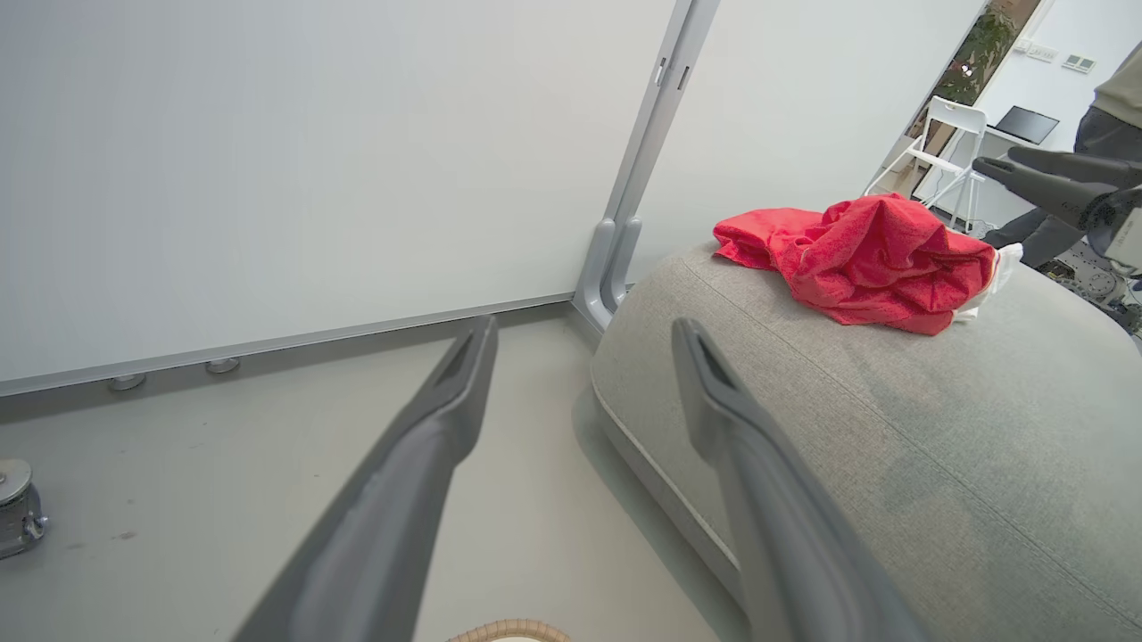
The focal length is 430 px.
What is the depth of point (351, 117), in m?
0.452
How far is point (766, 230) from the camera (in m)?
0.482
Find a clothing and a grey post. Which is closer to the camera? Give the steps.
Clothing: at (856, 259), depth: about 40.1 cm
Grey post: at (633, 196), depth: about 77.4 cm
Depths: 40.1 < 77.4
Closer to the camera: clothing
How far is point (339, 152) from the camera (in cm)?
46.6
